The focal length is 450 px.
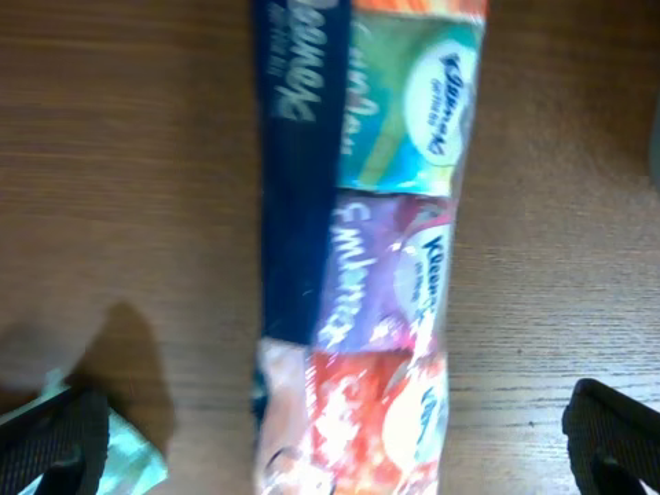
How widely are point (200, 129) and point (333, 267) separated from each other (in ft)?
0.300

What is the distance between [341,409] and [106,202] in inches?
5.12

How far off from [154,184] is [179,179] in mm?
11

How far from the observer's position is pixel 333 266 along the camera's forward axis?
13.5 cm

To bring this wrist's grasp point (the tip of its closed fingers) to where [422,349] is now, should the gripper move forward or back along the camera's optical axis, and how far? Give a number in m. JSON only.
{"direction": "forward", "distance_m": 0.052}

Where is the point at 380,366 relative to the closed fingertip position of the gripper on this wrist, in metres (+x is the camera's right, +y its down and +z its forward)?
(0.013, 0.005, 0.050)

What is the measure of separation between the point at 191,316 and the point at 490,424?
154 millimetres

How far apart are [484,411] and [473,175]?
116 millimetres

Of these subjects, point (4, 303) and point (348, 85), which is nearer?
point (348, 85)

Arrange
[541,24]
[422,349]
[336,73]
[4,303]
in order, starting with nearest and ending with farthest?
[336,73] < [422,349] < [541,24] < [4,303]

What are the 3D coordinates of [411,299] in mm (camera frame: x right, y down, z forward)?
(26, 16, 142)

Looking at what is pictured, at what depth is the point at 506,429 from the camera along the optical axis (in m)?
0.218

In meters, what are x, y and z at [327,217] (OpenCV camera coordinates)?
(0.000, -0.009, 0.132)

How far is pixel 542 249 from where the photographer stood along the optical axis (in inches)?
7.71

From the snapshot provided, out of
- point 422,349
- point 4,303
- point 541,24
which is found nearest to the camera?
point 422,349

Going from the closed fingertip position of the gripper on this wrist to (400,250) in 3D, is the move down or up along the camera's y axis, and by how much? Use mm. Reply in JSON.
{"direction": "up", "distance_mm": 33}

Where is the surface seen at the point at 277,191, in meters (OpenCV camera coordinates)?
(-0.016, -0.017, 0.134)

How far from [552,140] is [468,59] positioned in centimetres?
8.0

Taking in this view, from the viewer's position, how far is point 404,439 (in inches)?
6.04

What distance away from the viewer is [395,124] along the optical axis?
0.125 meters

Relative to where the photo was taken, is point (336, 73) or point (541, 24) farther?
point (541, 24)

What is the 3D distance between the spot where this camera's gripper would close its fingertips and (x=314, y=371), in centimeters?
5.2

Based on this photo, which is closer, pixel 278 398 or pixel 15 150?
pixel 278 398

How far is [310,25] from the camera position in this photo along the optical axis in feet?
0.393

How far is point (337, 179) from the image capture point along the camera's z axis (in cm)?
12.8

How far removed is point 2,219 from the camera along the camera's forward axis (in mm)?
195

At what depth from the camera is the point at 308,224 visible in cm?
13.2
